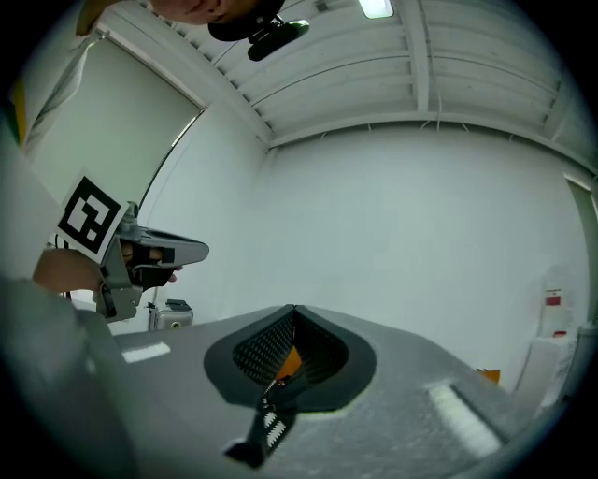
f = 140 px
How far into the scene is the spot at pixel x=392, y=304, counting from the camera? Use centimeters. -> 72.8
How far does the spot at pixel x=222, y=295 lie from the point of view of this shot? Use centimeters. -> 139.7
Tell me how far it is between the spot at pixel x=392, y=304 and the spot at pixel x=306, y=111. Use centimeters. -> 201.9
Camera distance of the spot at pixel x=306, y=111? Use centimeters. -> 130.5
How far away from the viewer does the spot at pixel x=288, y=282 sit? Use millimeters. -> 1132
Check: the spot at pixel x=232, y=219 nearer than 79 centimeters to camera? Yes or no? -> no
